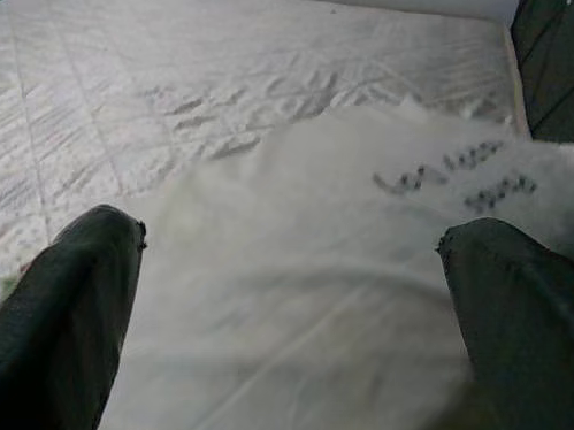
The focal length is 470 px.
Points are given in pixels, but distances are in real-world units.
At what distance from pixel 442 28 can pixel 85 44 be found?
2.621 feet

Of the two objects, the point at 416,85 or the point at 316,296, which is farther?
the point at 416,85

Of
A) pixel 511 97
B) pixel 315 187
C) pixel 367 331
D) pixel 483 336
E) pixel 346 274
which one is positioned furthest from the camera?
pixel 511 97

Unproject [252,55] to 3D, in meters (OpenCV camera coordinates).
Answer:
(-0.071, -0.323, 0.952)

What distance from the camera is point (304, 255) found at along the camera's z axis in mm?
305

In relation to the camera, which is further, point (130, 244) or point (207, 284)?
point (207, 284)

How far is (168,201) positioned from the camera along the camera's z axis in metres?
0.352

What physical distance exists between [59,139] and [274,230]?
50.6cm

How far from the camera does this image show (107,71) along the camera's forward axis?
864 mm

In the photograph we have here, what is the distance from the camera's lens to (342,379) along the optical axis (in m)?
0.236

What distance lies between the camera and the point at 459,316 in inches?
4.02

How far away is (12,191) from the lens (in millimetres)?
582

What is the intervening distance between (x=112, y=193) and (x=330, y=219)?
36.7 cm

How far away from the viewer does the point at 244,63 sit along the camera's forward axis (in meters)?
0.920

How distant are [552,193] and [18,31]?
1.084 m

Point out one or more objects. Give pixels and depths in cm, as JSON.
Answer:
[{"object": "pillow", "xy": [327, 286], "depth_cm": 28.1}]

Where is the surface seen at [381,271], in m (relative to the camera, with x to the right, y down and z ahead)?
(0.056, 0.034, 0.284)

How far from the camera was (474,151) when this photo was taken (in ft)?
1.285
